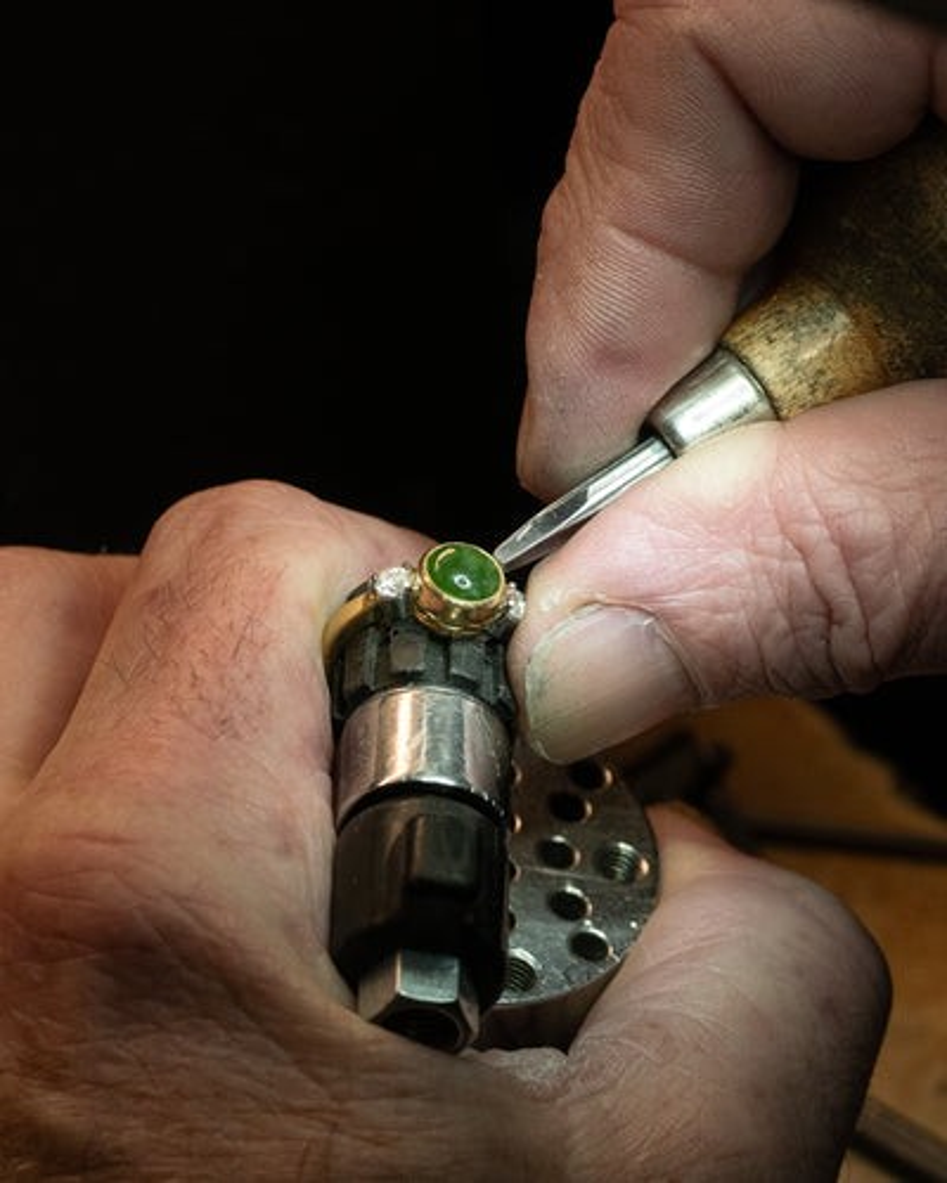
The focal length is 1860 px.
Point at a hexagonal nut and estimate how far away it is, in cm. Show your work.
Location: (422, 999)
Opposite edges: (363, 978), (479, 1020)
Span in the image = √((479 − 363)² + (1020 − 978)²) = 123 px
True span ≈ 1.3 cm
Distance from the camera = focal length × true span ÷ span in the image = 1860 × 1.3 ÷ 123 = 19.7 cm
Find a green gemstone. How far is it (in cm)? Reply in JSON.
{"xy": [465, 571], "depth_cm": 22.2}
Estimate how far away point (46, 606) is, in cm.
25.0
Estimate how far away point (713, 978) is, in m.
0.224
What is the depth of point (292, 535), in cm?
23.2
